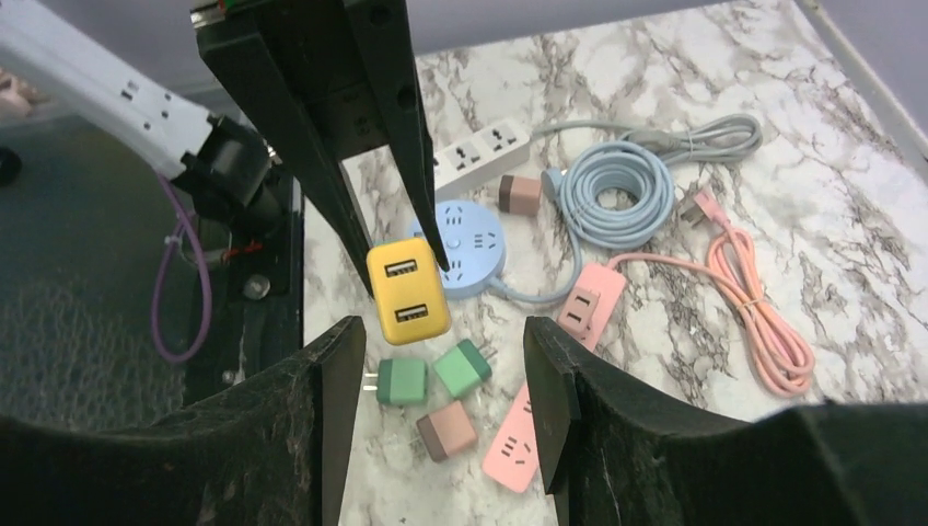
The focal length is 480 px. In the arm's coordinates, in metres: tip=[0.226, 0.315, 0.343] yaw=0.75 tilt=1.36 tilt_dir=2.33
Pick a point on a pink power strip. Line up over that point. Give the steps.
Pink power strip: pixel (510, 460)
Where the gripper would land: (484, 449)
Offset right in the image ≈ 0.024 m
Offset up in the image ≈ -0.013 m
Image right, in the arm's axes = (cos(yaw), sin(yaw)) = (cos(0.75), sin(0.75)) = (0.732, 0.682)
Image up, in the arm's axes = (-sin(yaw), cos(yaw)) = (-0.682, 0.732)
Move = offset right × image right + offset up × image up = 0.024 × (0.732, 0.682) + (-0.013) × (-0.682, 0.732) = (0.026, 0.007) m
New position = tip + move = (0.226, 0.315) + (0.026, 0.007) = (0.252, 0.322) m
Length of the move = √(0.026² + 0.007²) = 0.027 m
Lined up before the move (within 0.02 m)? 0.027 ≥ 0.02, so no
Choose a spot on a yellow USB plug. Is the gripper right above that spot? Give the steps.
Yellow USB plug: pixel (414, 315)
Where the gripper would land: (484, 449)
Offset right in the image ≈ -0.015 m
Offset up in the image ≈ 0.016 m
Image right, in the arm's axes = (cos(yaw), sin(yaw)) = (cos(0.75), sin(0.75)) = (0.732, 0.682)
Image up, in the arm's axes = (-sin(yaw), cos(yaw)) = (-0.682, 0.732)
Move = offset right × image right + offset up × image up = -0.015 × (0.732, 0.682) + 0.016 × (-0.682, 0.732) = (-0.022, 0.001) m
New position = tip + move = (0.226, 0.315) + (-0.022, 0.001) = (0.204, 0.316) m
Length of the move = √((-0.022)² + 0.001²) = 0.022 m
Lined up (within 0.02 m)? 0.022 ≥ 0.02, so no
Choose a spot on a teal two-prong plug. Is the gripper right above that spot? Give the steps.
Teal two-prong plug: pixel (462, 367)
Where the gripper would land: (484, 449)
Offset right in the image ≈ -0.017 m
Offset up in the image ≈ 0.071 m
Image right, in the arm's axes = (cos(yaw), sin(yaw)) = (cos(0.75), sin(0.75)) = (0.732, 0.682)
Image up, in the arm's axes = (-sin(yaw), cos(yaw)) = (-0.682, 0.732)
Move = offset right × image right + offset up × image up = -0.017 × (0.732, 0.682) + 0.071 × (-0.682, 0.732) = (-0.061, 0.040) m
New position = tip + move = (0.226, 0.315) + (-0.061, 0.040) = (0.165, 0.355) m
Length of the move = √((-0.061)² + 0.040²) = 0.073 m
Lined up (within 0.02 m)? 0.073 ≥ 0.02, so no
